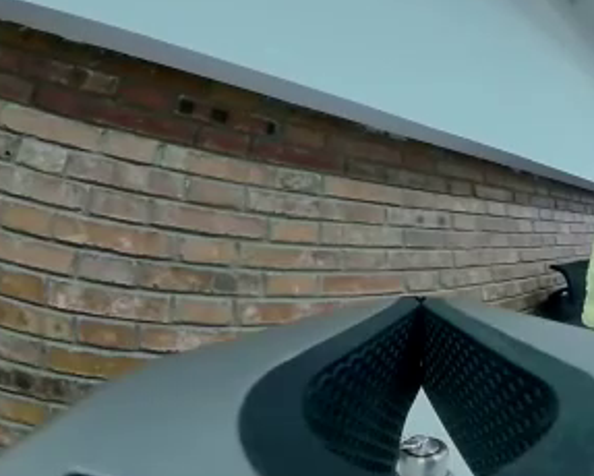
At what distance from the camera does the spot at x=195, y=164 appear?
a: 2784 millimetres
b: 706 millimetres
c: 1402 millimetres

b

Which sits in front relative to the camera, the spot at x=574, y=321 or the spot at x=377, y=1?
a: the spot at x=574, y=321
b: the spot at x=377, y=1

b

I'd like the distance from the camera to the spot at x=570, y=301.
a: 479 millimetres
b: 845 millimetres
c: 272 millimetres
d: 1490 millimetres

b

What depth does the camera see the spot at x=419, y=187 at?
a: 884 millimetres
b: 2124 millimetres
c: 1370 millimetres
d: 3292 millimetres

a

How much distance separates the camera from the spot at x=493, y=108?
a: 508 millimetres
b: 846 millimetres
c: 1408 millimetres
d: 2344 millimetres

b

So how far away from us is the spot at x=456, y=160 in this picture?
a: 2555 millimetres
b: 1551 millimetres
c: 572 millimetres
d: 942 millimetres

d

